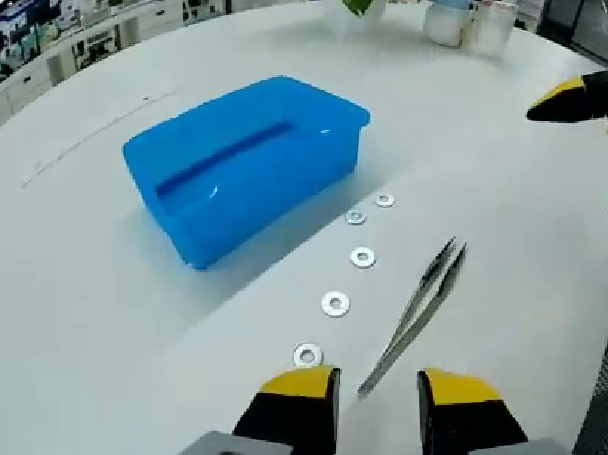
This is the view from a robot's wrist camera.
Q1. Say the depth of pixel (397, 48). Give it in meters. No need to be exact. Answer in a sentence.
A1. Pixel (397, 48) has a depth from the camera of 0.52 m.

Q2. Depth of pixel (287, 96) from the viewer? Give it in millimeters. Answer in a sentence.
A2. The distance from the camera to pixel (287, 96) is 283 mm.

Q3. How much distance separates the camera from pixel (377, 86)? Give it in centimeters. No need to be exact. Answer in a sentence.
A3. From the lens, pixel (377, 86) is about 38 cm away.

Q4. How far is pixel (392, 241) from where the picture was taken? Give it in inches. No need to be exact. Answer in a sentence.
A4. The distance from the camera to pixel (392, 241) is 8 in.

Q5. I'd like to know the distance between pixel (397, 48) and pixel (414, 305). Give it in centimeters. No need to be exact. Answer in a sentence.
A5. Pixel (397, 48) and pixel (414, 305) are 54 cm apart.

